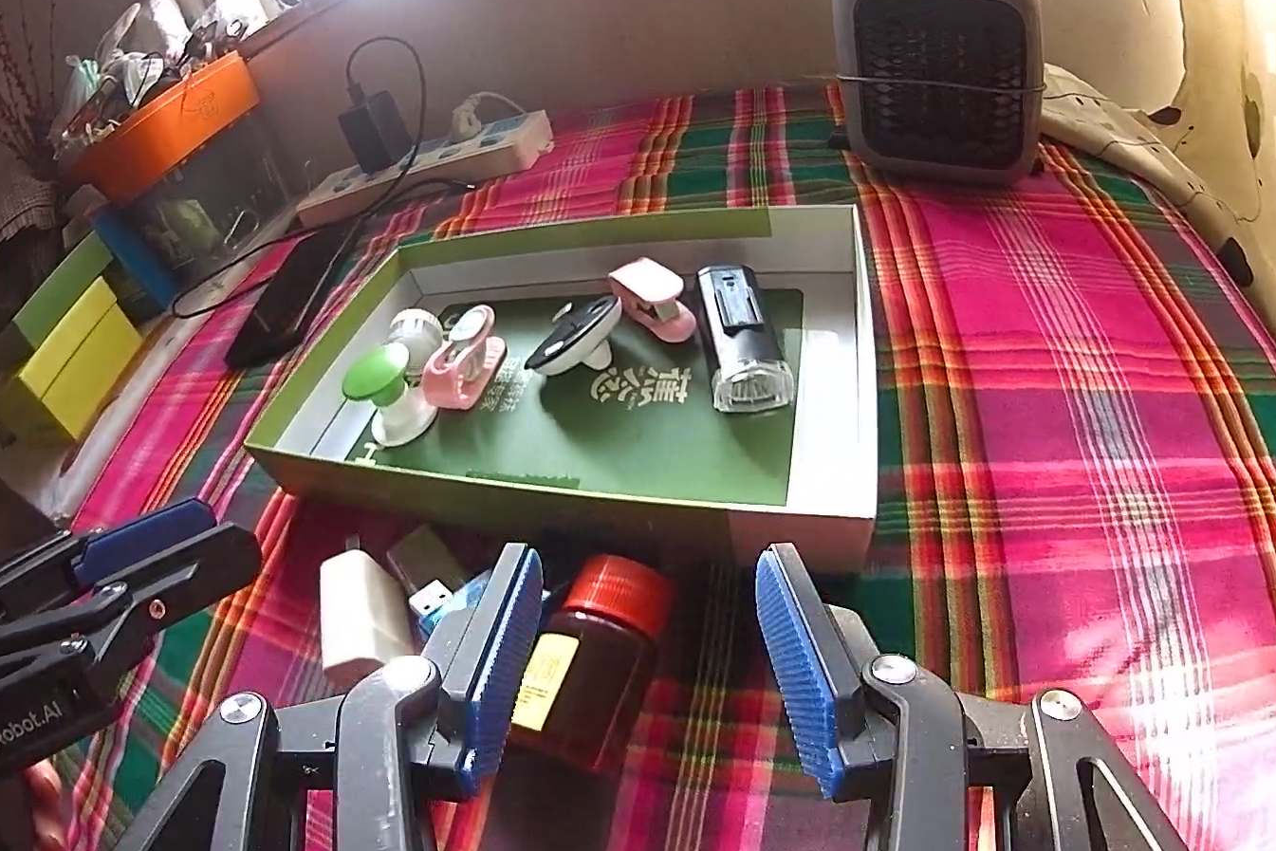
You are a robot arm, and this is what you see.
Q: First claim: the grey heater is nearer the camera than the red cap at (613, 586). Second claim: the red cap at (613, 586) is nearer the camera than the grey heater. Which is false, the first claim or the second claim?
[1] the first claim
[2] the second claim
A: [1]
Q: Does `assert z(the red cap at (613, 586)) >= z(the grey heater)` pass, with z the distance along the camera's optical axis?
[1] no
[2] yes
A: [1]
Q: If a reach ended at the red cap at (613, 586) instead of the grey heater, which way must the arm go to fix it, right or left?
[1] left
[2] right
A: [2]
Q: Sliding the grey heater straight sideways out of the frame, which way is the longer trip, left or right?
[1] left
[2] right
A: [1]
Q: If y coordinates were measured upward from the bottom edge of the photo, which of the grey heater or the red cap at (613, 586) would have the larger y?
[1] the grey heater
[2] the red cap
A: [1]
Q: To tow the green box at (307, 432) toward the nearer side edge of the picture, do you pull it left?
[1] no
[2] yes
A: [2]
